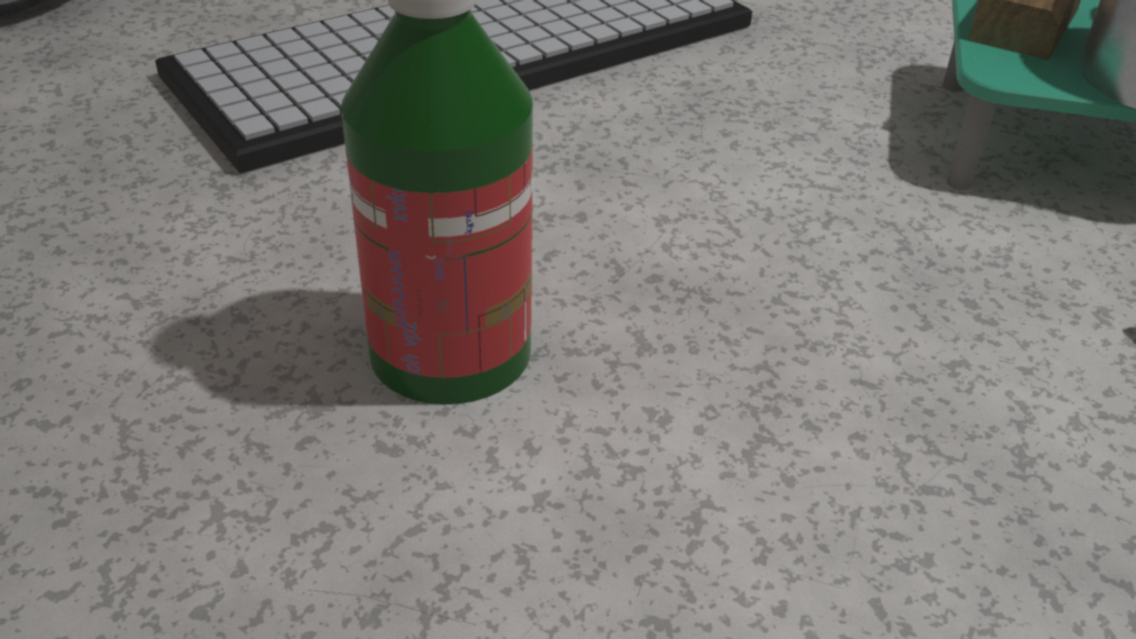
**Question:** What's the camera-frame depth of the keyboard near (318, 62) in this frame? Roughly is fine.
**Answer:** 25 inches.

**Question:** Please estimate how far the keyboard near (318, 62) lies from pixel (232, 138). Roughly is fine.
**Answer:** 4 inches.

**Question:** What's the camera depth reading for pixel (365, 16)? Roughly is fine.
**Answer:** 27 inches.

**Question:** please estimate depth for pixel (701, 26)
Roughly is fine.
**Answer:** 28 inches.

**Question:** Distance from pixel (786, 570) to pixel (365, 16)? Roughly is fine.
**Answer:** 18 inches.

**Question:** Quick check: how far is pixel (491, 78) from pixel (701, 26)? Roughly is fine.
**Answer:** 14 inches.

